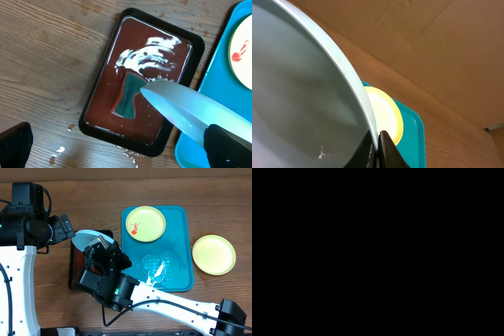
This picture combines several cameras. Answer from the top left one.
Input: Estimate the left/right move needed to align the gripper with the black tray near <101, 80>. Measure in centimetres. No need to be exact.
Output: left 4
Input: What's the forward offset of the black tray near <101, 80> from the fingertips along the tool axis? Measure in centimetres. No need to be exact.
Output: 27
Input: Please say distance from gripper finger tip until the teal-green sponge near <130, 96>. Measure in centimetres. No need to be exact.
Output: 30
